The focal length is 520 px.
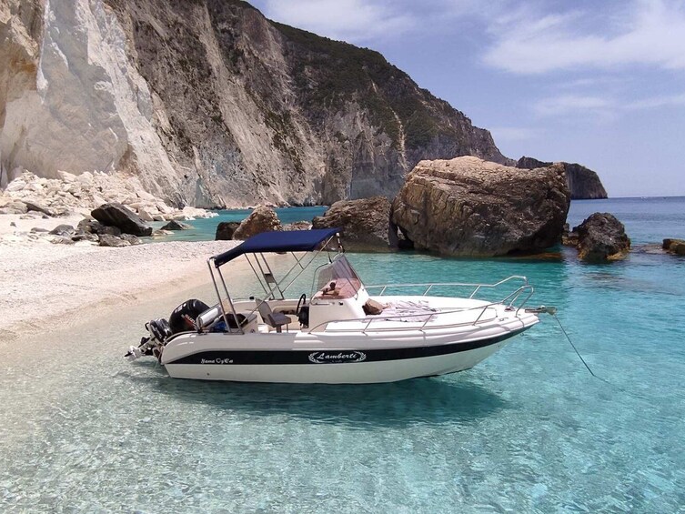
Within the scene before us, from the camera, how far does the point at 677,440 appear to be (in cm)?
623

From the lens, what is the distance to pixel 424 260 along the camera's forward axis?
2273 cm

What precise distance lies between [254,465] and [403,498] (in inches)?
66.1

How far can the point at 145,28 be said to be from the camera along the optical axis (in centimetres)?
7257

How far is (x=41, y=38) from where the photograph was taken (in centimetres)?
3747

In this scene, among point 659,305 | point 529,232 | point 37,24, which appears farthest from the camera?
point 37,24

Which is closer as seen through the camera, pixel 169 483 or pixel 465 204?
pixel 169 483

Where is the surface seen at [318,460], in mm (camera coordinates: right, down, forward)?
(-261, 2258, 5787)

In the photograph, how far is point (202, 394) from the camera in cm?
760

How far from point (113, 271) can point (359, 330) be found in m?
12.9

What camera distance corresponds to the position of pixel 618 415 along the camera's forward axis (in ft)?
22.8

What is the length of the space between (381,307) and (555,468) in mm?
3518

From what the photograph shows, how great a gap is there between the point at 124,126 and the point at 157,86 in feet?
84.0

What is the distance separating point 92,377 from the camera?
8427 mm

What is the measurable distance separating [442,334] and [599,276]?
13.9 meters

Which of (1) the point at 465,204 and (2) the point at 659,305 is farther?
(1) the point at 465,204

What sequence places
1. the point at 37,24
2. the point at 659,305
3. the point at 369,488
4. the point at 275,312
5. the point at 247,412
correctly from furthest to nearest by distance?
the point at 37,24 > the point at 659,305 > the point at 275,312 > the point at 247,412 > the point at 369,488

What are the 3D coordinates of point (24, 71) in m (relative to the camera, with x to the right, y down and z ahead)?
(-21.24, -12.38, 35.00)

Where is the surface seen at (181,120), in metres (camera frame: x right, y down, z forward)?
(-22.79, -19.32, 74.10)

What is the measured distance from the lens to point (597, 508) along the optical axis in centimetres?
491

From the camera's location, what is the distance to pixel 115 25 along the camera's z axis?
5458cm

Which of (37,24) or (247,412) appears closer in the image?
(247,412)

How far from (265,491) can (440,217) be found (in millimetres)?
20353
